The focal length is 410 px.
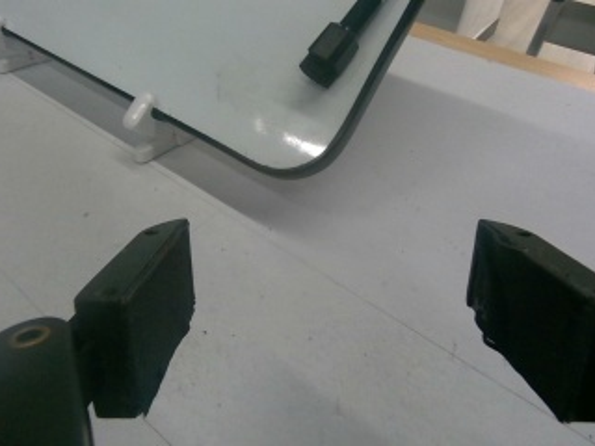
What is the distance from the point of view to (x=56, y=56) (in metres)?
0.264

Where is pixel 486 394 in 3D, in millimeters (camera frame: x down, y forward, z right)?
(68, 160, 75)

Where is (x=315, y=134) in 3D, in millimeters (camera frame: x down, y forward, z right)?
(-41, 189, 8)

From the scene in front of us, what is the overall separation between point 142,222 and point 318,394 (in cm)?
12.4

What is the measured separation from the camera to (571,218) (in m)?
0.233

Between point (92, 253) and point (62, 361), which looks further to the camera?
point (92, 253)

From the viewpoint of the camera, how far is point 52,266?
0.619 ft

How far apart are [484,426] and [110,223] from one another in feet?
0.631

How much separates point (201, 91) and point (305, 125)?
0.065m

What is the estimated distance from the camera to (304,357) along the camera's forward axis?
0.166 metres

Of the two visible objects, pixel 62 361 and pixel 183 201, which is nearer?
pixel 62 361

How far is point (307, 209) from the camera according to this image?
225mm

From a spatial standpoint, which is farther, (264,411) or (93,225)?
(93,225)

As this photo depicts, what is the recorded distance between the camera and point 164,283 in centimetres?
8.2

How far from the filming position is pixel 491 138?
0.931ft

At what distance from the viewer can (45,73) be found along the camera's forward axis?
31.0 centimetres

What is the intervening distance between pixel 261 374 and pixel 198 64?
164mm
